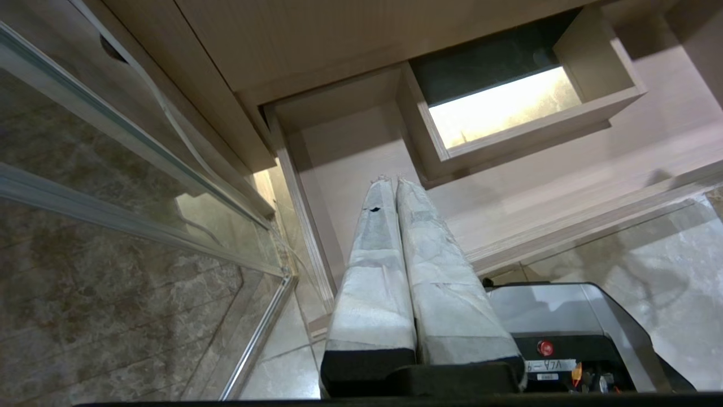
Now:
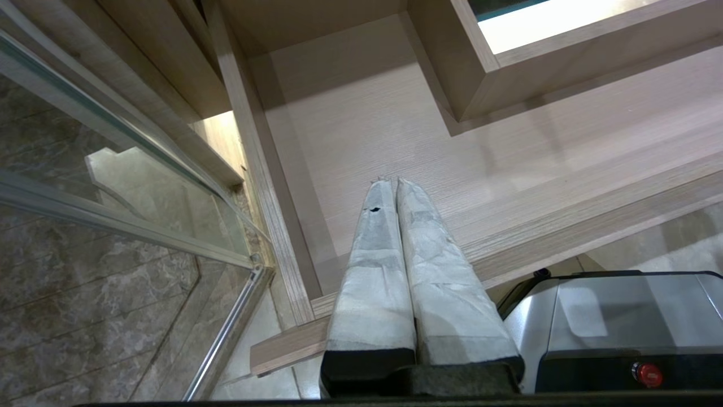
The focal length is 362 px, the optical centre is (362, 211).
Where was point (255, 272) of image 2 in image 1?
[285, 280]
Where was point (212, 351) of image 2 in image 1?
[254, 338]
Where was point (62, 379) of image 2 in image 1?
[145, 356]
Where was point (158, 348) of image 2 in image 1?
[213, 335]
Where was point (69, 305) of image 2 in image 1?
[147, 303]
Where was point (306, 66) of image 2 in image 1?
[326, 141]
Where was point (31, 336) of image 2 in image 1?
[121, 325]
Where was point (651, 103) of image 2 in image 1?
[560, 167]
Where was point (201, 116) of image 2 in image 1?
[252, 171]
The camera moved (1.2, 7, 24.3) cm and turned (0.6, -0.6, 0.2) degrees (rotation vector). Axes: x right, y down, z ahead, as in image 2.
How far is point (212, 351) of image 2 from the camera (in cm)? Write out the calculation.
Same point in image 1: (254, 338)
Lens distortion: small
Without the rotation = (254, 338) rotated by (-0.6, 0.6, -0.2) degrees = (258, 342)
Disparity in x = 258 − 212 = 46 px
Pixels from centre = 258 − 362 = -104 px
Depth = (focal length × move right − pixels from centre × move ahead) / disparity = (362 × 1.2 − (-104) × 24.3) / 46 = (434.4 − (-2527.2)) / 46 = 2961.6 / 46 = 64.4 cm
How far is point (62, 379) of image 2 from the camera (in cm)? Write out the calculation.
Same point in image 1: (145, 356)
Lens distortion: small
Without the rotation = (145, 356) rotated by (-0.6, 0.6, -0.2) degrees = (150, 360)
Disparity in x = 150 − 62 = 88 px
Pixels from centre = 150 − 362 = -212 px
Depth = (focal length × move right − pixels from centre × move ahead) / disparity = (362 × 1.2 − (-212) × 24.3) / 88 = (434.4 − (-5151.6)) / 88 = 5586 / 88 = 63.5 cm
